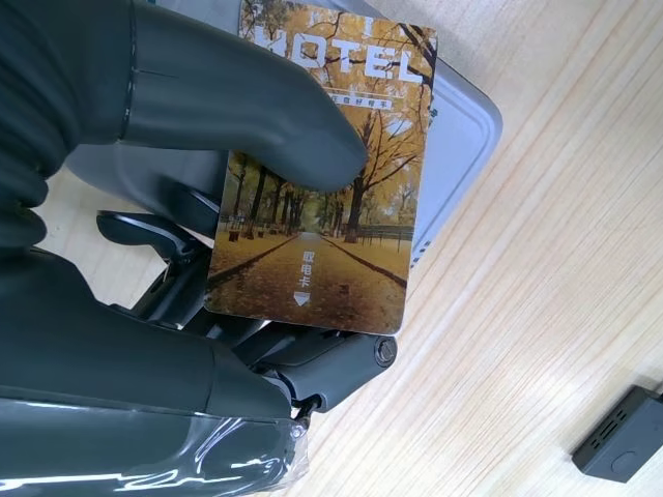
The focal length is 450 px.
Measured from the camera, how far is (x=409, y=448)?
0.758 feet

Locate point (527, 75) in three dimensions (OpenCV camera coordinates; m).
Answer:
(0.072, -0.063, 0.160)

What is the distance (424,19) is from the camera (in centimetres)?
14.7

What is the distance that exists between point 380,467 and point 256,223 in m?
0.172

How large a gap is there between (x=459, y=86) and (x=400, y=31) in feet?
0.080

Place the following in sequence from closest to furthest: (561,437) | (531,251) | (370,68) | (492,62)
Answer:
(370,68)
(492,62)
(531,251)
(561,437)

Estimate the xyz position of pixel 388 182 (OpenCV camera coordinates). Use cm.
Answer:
(1.6, -1.8, 12.2)

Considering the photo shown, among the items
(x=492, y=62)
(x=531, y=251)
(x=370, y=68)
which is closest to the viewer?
(x=370, y=68)

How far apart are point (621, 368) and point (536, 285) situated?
3.43 inches

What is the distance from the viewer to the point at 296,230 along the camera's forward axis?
0.122 metres

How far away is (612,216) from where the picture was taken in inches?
7.55

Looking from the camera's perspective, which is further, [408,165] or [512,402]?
[512,402]

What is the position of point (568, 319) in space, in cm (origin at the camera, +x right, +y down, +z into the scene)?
(11.6, 3.5, 21.3)

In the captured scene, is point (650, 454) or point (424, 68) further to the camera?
point (650, 454)

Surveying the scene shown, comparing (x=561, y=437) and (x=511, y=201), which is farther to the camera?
(x=561, y=437)

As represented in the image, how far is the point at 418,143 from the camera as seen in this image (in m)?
0.122

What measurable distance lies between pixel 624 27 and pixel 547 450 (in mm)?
222

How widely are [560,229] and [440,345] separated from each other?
2.93 inches

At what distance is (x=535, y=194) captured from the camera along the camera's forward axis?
181 millimetres

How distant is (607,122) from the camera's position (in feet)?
0.566

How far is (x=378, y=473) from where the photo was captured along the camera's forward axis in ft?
0.771

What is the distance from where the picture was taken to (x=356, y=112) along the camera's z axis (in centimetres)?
12.0

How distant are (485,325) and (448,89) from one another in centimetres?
11.9
